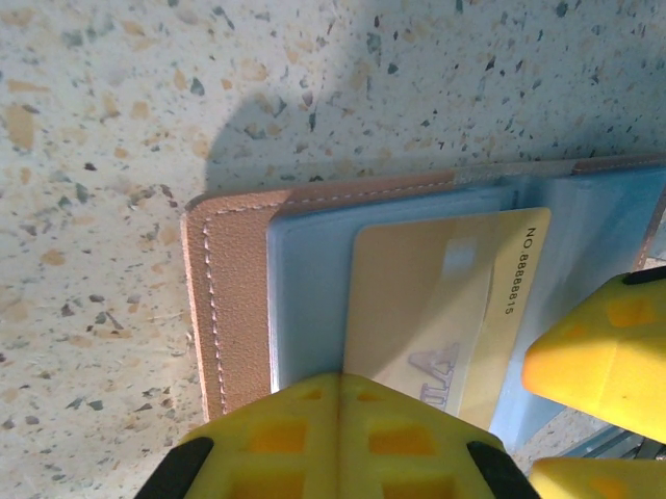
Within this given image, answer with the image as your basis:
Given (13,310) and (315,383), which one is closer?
(13,310)

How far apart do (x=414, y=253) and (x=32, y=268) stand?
0.069m

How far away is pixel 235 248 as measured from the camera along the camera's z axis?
0.245ft

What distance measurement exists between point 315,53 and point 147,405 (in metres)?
0.075

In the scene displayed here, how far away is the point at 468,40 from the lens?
8.3cm

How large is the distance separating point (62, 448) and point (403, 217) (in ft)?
0.263

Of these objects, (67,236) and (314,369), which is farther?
(314,369)

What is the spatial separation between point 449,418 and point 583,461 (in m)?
0.034

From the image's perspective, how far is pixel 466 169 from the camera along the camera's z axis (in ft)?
0.314

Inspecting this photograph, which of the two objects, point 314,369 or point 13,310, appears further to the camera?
point 314,369

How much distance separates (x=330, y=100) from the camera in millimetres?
74

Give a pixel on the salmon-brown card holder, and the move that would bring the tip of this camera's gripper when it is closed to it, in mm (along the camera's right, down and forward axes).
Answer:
[234, 301], offset (-20, -24, -15)

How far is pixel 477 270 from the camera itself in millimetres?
98

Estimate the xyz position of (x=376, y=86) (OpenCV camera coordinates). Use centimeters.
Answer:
(0.8, -3.1, 7.8)

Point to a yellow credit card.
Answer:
(427, 301)

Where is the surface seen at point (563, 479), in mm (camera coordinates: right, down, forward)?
(45, 46, 79)

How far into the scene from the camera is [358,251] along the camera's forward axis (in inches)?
3.22

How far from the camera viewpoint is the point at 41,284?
6.4cm

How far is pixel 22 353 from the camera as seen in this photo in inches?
2.62
